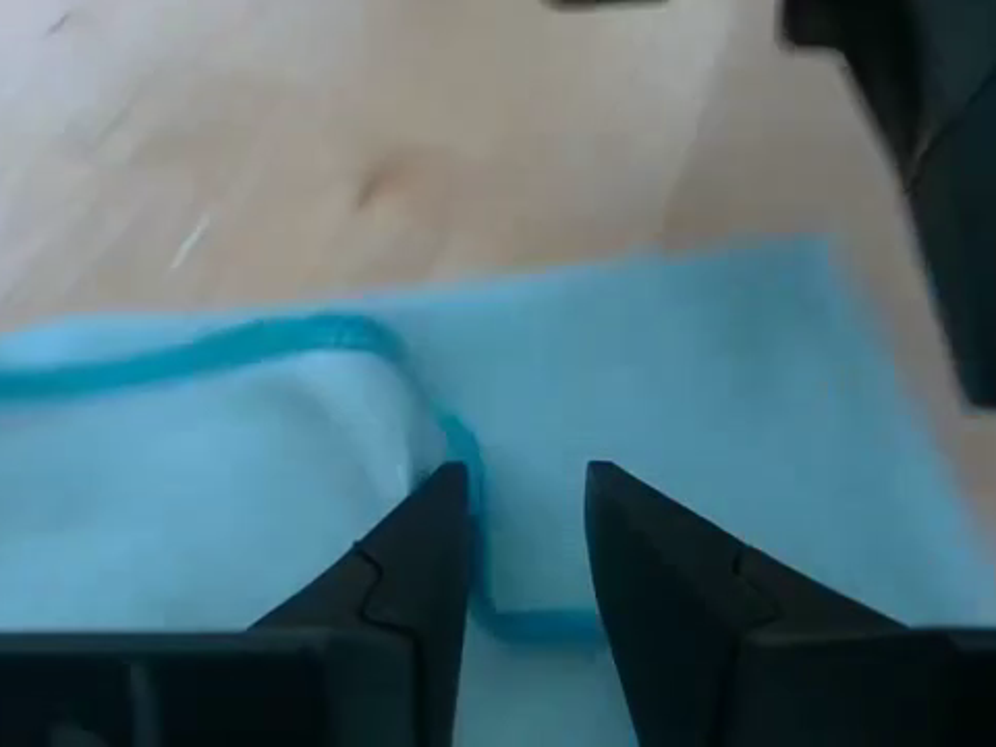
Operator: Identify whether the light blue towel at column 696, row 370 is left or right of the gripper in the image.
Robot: right
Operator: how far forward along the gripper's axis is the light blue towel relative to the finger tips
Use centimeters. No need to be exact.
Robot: 4 centimeters
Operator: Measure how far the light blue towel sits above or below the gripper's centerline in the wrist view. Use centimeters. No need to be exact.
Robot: up: 1 centimeter
